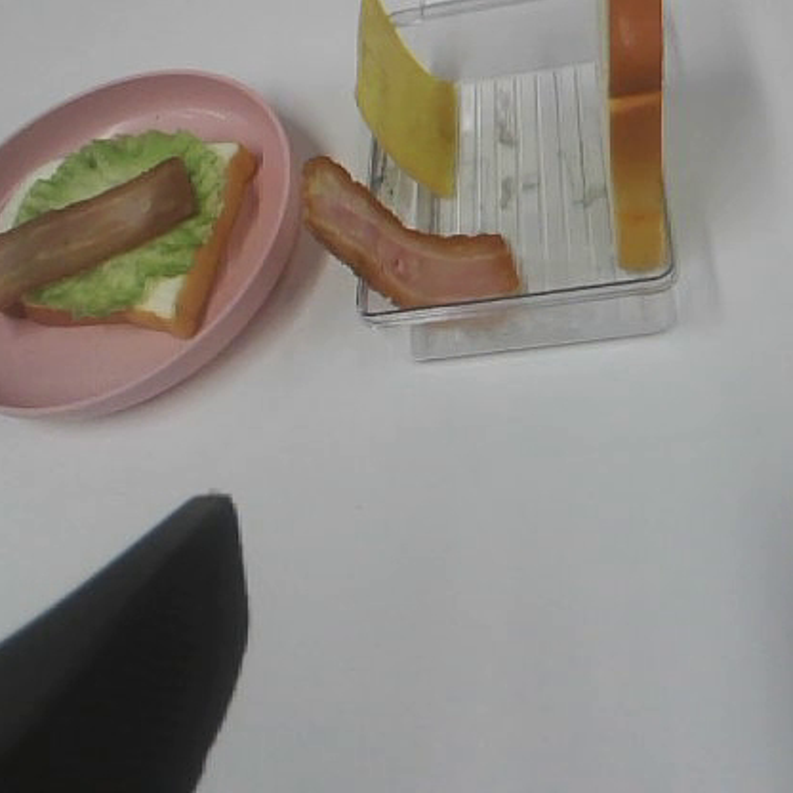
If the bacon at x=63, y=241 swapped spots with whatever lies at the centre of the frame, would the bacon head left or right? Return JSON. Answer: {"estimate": "right"}
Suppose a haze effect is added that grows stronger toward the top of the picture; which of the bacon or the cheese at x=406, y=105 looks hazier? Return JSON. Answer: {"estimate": "the cheese"}
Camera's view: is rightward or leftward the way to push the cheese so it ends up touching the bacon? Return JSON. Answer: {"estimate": "leftward"}
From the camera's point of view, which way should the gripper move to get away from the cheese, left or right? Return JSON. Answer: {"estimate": "right"}
